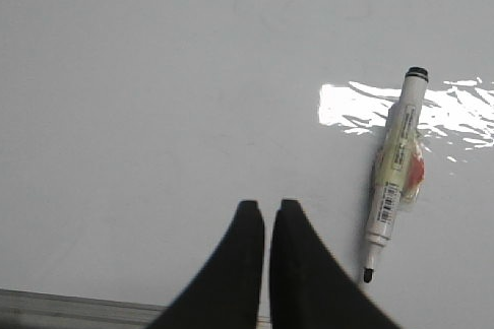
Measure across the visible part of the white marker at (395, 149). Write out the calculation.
Real size ≈ 13.7 cm
Edges: (369, 281), (412, 67)
Apparent size = sqrt((412 - 369)^2 + (281 - 67)^2) = 218 px
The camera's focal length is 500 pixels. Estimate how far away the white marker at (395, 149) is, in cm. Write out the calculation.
Depth = focal length * real size / apparent size = 500 * 13.7 / 218 = 31.4 cm
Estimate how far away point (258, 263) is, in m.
0.088
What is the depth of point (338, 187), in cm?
32.6
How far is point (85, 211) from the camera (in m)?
0.317
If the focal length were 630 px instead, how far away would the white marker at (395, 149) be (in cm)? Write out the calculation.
Depth = focal length * real size / apparent size = 630 * 13.7 / 218 = 39.6 cm
